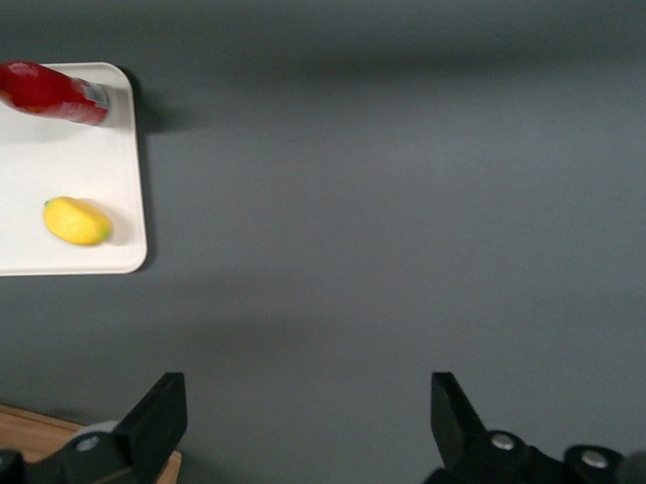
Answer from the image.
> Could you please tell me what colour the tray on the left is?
White
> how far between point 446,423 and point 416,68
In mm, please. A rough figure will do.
around 484 millimetres
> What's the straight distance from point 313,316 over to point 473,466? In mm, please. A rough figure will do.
around 492 millimetres
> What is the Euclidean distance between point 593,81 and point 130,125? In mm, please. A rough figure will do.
around 587 millimetres
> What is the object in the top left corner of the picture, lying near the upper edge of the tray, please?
A red bottle
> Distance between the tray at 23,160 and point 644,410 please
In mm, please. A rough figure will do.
around 921 millimetres
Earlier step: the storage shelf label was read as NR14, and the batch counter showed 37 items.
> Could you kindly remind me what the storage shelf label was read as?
The storage shelf label was read as NR14.
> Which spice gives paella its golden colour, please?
Saffron
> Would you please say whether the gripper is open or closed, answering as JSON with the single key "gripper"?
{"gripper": "open"}
